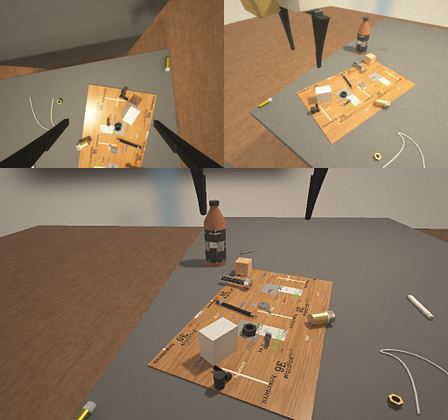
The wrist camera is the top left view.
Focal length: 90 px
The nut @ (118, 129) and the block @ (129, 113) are 107 mm apart.
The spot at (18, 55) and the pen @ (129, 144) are 795 mm apart.
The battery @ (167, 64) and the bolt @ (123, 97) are 204 mm apart.
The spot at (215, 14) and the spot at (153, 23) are 776 mm apart.
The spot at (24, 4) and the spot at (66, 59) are 724 mm apart.
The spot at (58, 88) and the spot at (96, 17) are 304 mm apart.
